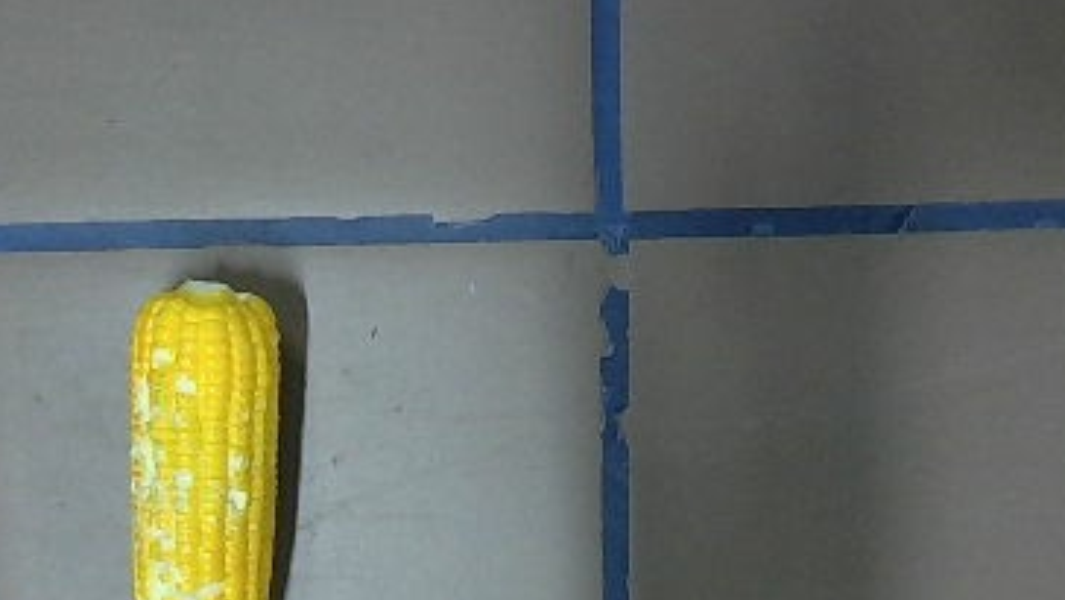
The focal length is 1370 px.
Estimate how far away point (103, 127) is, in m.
0.465
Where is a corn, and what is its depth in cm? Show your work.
Position in the image: (203, 349)
Endpoints: (133, 537), (270, 537)
Size in the image = 270 − 133 = 137 px
Physical size ≈ 4.5 cm
Depth = focal length × physical size / size in the image = 1370 × 4.5 / 137 = 45.0 cm
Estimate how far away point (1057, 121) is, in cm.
46.2
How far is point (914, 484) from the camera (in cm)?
48.9
